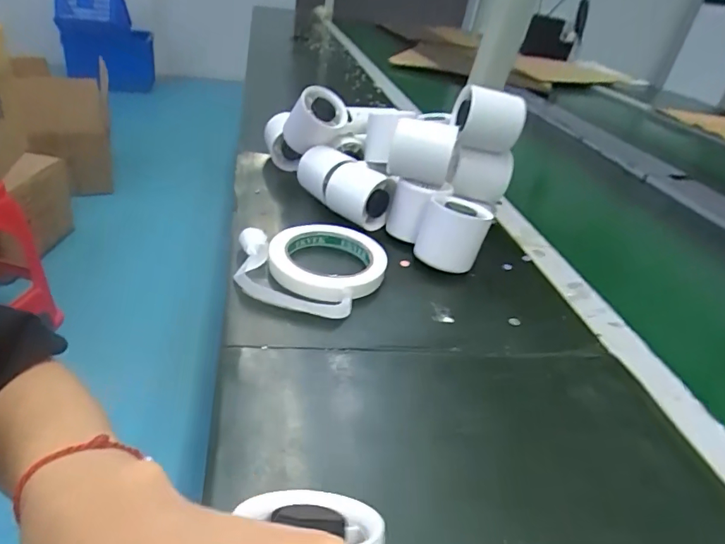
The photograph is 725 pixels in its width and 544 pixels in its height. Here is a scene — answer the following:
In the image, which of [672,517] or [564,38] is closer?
[672,517]

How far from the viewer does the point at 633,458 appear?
0.322 meters

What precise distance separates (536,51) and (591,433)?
172.5cm

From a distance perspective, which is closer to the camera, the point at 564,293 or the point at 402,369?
the point at 402,369

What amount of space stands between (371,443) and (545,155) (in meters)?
0.931

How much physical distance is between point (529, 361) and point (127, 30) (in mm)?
2722

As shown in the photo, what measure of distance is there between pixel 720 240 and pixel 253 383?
36.20 inches

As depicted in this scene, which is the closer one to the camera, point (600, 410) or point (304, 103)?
point (600, 410)

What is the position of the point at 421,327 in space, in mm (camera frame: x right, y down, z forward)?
(46, 44, 399)

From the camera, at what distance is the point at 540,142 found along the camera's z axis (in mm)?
1050

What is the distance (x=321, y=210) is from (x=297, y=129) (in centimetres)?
9.8

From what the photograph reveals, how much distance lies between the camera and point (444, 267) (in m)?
0.461

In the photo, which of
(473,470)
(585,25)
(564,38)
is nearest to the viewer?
(473,470)

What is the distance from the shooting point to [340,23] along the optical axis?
1.818 meters

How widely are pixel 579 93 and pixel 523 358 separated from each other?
126.8cm

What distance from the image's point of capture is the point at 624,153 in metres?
0.934

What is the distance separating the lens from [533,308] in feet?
1.478

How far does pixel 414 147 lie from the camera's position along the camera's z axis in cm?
46.3

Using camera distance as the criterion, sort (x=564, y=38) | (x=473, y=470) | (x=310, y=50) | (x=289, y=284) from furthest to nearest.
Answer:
(x=564, y=38) → (x=310, y=50) → (x=289, y=284) → (x=473, y=470)

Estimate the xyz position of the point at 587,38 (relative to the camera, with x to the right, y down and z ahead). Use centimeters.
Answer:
(87.5, -91.4, 202.8)

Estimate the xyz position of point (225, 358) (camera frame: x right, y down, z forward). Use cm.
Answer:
(-9.5, 6.0, 33.4)

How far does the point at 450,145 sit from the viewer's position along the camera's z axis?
17.87 inches

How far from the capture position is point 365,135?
1.921 ft
